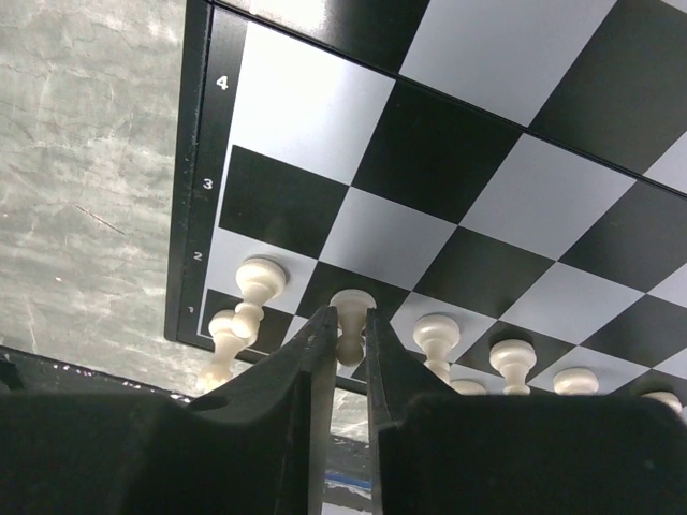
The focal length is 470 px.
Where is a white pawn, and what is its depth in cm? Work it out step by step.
Location: (351, 304)
Edges: (352, 289), (352, 366)
Apparent size = 366 - 289 = 77 px
Real size ≈ 2.5 cm
Distance = focal length × real size / apparent size = 470 × 2.5 / 77 = 15.3 cm
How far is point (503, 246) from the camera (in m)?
0.132
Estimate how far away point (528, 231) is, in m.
0.127
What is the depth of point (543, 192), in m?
0.118
